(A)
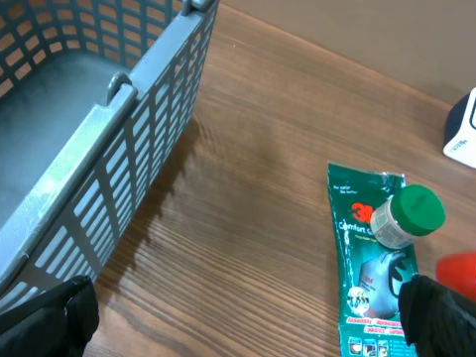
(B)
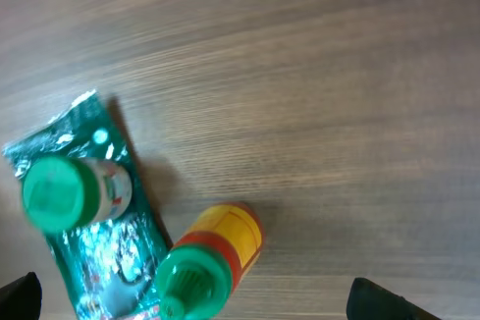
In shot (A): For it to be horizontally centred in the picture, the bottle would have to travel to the left.
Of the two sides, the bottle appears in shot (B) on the left.
